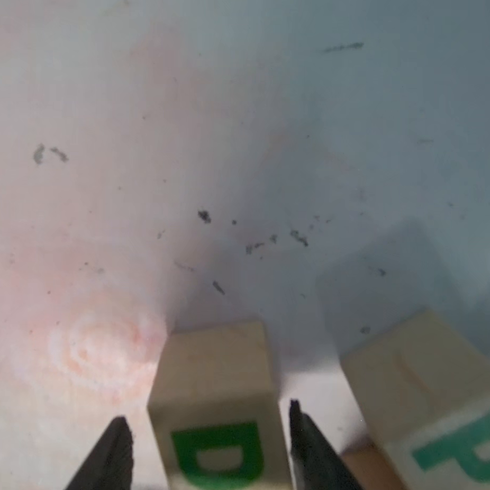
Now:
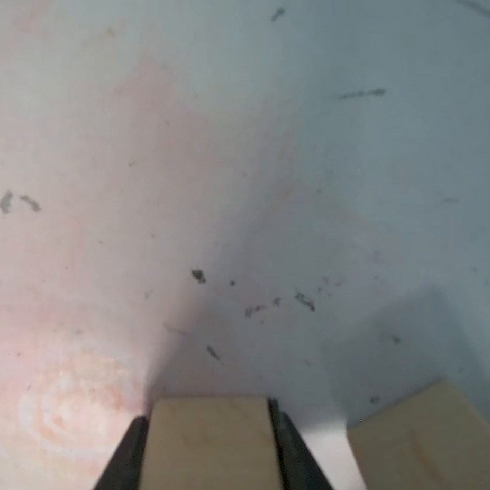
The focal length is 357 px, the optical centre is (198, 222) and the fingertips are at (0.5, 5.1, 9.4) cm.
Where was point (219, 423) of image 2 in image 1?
[221, 342]
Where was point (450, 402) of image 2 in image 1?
[433, 326]
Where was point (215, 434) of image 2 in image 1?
[220, 350]
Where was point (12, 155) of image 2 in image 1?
[44, 112]
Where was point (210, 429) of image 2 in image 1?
[213, 347]
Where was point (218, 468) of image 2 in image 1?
[222, 370]
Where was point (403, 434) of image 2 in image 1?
[390, 355]
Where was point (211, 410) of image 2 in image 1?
[217, 334]
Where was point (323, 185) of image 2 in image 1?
[311, 131]
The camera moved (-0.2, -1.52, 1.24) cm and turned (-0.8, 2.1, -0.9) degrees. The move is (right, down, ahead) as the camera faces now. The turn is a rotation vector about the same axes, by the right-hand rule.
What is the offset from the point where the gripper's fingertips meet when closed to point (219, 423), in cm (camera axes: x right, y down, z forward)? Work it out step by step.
Same point in image 1: (221, 342)
Lens distortion: small
Corrected for the turn = (221, 342) rotated by (0.8, -2.1, 0.9) degrees = (206, 337)
Parallax in y = 337 - 423 = -86 px
Pixels from centre = 337 - 222 = 115 px
Depth = (focal length * move down - pixels from centre * move ahead) / parallax = (357 * (-1.52) - 115 * 1.24) / (-86) = (-542.64 - 142.6) / (-86) = -685.24 / (-86) = 8.0 cm
Right of the camera ≈ 0.5 cm
Down from the camera ≈ 4.2 cm
From the fingertips = (right, down, depth) - fingertips = (0.5, 4.2, 8.0) - (0.5, 5.1, 9.4) = (0.0, -0.9, -1.4) cm
Between the fingers? maybe
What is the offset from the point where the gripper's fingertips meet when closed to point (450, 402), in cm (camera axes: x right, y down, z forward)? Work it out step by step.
Same point in image 1: (433, 326)
Lens distortion: small
Corrected for the turn = (433, 326) rotated by (0.8, -2.1, 0.9) degrees = (412, 322)
Parallax in y = 322 - 402 = -80 px
Pixels from centre = 322 - 222 = 100 px
Depth = (focal length * move down - pixels from centre * move ahead) / parallax = (357 * (-1.52) - 100 * 1.24) / (-80) = (-542.64 - 124) / (-80) = -666.64 / (-80) = 8.3 cm
Right of the camera ≈ 5.9 cm
Down from the camera ≈ 3.9 cm
From the fingertips = (right, down, depth) - fingertips = (5.9, 3.9, 8.3) - (0.5, 5.1, 9.4) = (5.4, -1.2, -1.1) cm
Between the fingers? no
